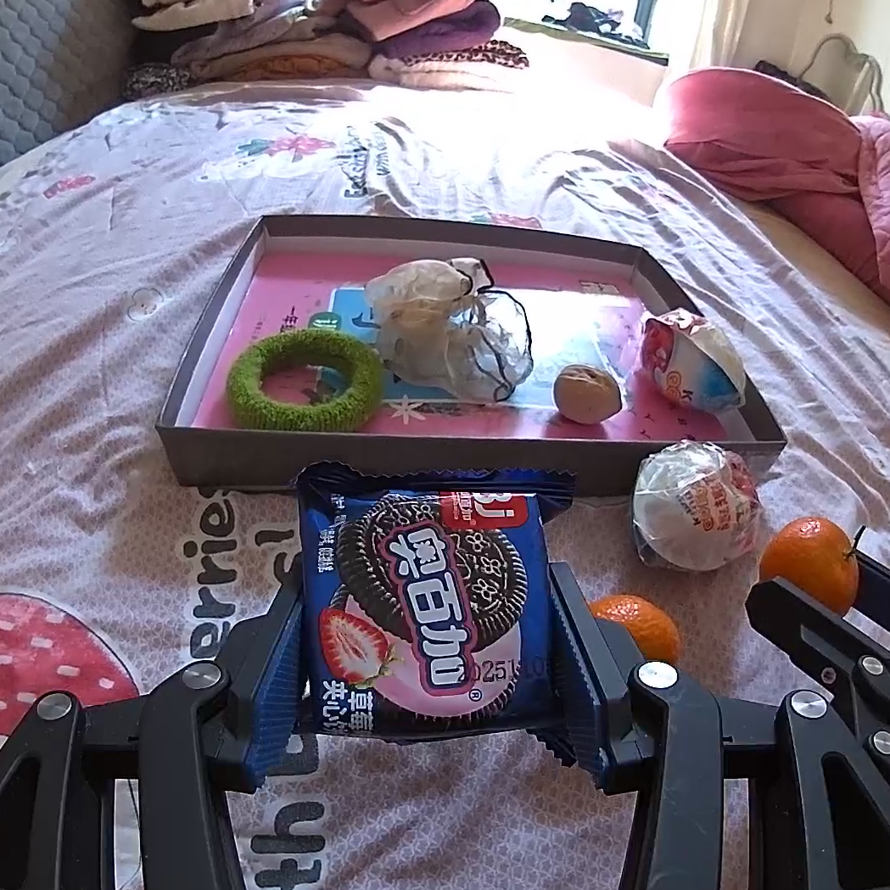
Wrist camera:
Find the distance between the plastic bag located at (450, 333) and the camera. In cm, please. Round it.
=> About 26 cm.
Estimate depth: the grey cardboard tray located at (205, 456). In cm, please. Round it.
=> 20 cm or so.
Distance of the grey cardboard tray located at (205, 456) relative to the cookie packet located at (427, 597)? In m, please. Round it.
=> My estimate is 0.14 m.
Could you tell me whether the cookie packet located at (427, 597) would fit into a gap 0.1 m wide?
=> yes
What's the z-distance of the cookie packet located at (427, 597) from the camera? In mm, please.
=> Somewhere near 102 mm.
